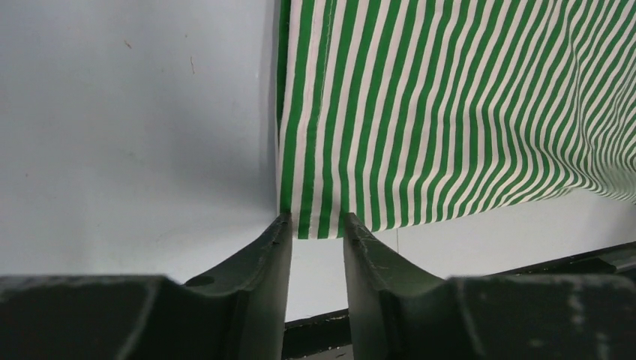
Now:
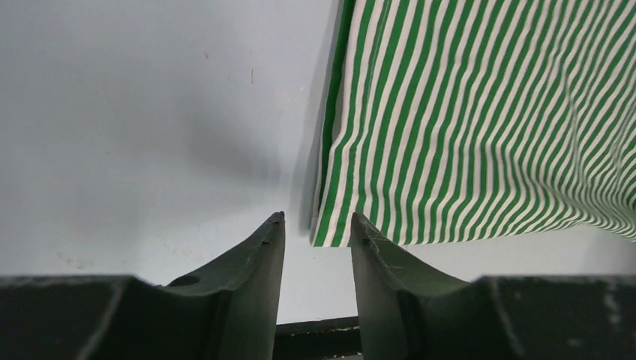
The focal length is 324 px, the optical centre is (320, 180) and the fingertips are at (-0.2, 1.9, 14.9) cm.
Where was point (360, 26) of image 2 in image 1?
out of view
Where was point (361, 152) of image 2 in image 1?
[325, 131]
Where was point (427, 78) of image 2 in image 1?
[401, 33]
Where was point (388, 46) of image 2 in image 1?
out of view
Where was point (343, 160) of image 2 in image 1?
[299, 141]
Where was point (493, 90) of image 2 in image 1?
[483, 43]
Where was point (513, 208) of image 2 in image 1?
[508, 179]
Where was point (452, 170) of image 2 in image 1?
[437, 143]
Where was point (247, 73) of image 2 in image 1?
[186, 63]
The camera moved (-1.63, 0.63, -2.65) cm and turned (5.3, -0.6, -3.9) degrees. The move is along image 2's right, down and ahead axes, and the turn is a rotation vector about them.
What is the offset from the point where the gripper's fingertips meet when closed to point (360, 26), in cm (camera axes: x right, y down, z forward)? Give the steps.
Match in image 1: out of view, so can't triangulate
Depth ~ 14.3 cm
Right of the camera = (x - centre x) * depth / focal length = (360 - 320) * 14.3 / 324 = 1.8 cm
Down from the camera = (y - centre y) * depth / focal length = (26 - 180) * 14.3 / 324 = -6.8 cm
From the fingertips = (right, down, depth) - fingertips = (1.8, -6.8, 14.3) - (-0.2, 1.9, 14.9) = (2.0, -8.7, -0.6) cm
Between the fingers? no
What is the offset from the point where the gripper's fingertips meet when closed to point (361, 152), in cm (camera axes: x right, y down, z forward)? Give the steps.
Match in image 1: (325, 131)
Lens distortion: small
With the camera's turn undone = (325, 131) rotated by (-5.3, 0.6, 3.9) degrees = (331, 162)
Disparity in x = 331 - 361 = -30 px
Pixels from centre = 331 - 320 = 11 px
Depth = (focal length * move right - pixels from centre * move ahead) / disparity = (324 * (-1.63) - 11 * (-2.65)) / (-30) = (-528.12 - (-29.15)) / (-30) = -498.97 / (-30) = 16.6 cm
Right of the camera = (x - centre x) * depth / focal length = (361 - 320) * 16.6 / 324 = 2.1 cm
Down from the camera = (y - centre y) * depth / focal length = (152 - 180) * 16.6 / 324 = -1.4 cm
From the fingertips = (right, down, depth) - fingertips = (2.1, -1.4, 16.6) - (-0.2, 1.9, 14.9) = (2.3, -3.3, 1.7) cm
Between the fingers? no
